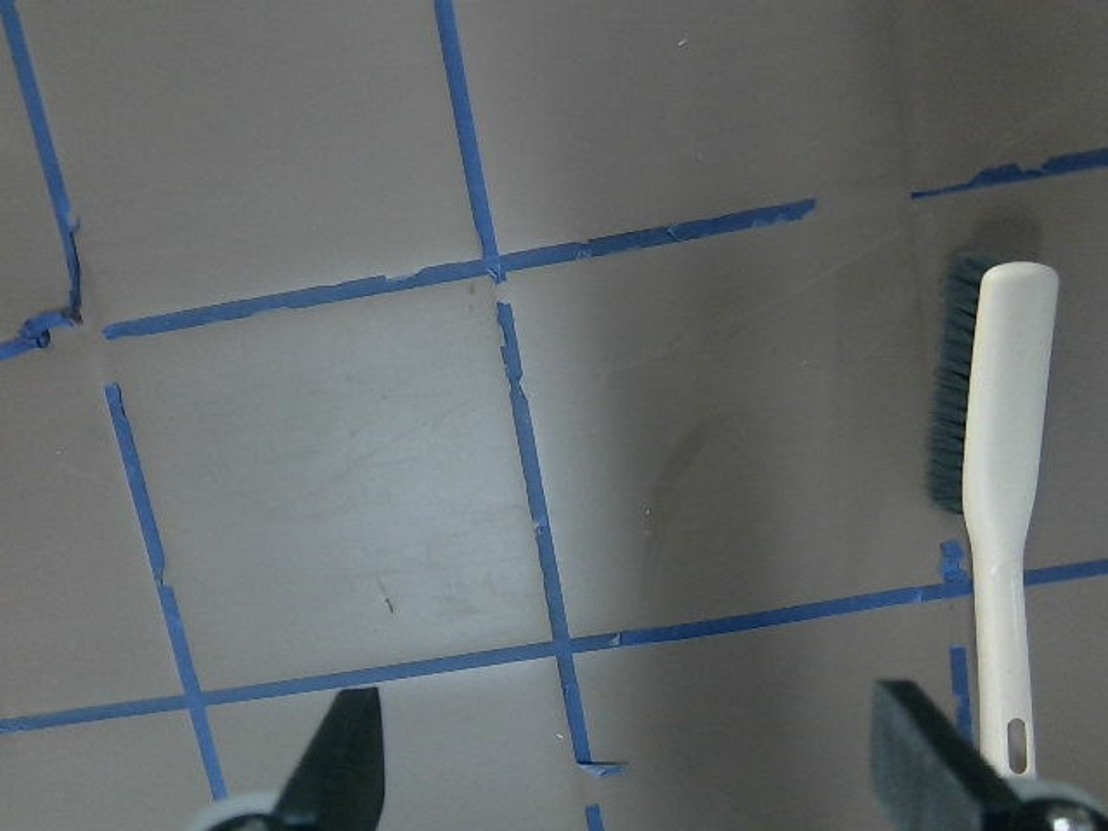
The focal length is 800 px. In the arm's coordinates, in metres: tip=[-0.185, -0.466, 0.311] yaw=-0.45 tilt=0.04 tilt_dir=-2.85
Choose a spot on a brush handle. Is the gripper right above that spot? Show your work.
Brush handle: pixel (1013, 328)
Spot straight below the gripper: (597, 441)
Offset right in the image ≈ 0.210 m
Offset up in the image ≈ 0.065 m
Image right, in the arm's axes = (cos(yaw), sin(yaw)) = (cos(-0.45), sin(-0.45)) = (0.900, -0.435)
Image up, in the arm's axes = (-sin(yaw), cos(yaw)) = (0.435, 0.900)
Move = offset right × image right + offset up × image up = 0.210 × (0.900, -0.435) + 0.065 × (0.435, 0.900) = (0.217, -0.033) m
Target = tip + move = (-0.185, -0.466) + (0.217, -0.033) = (0.032, -0.499) m
Distance to move = √(0.217² + (-0.033)²) = 0.219 m
Lined up (within 0.02 m)? 0.219 ≥ 0.02, so no
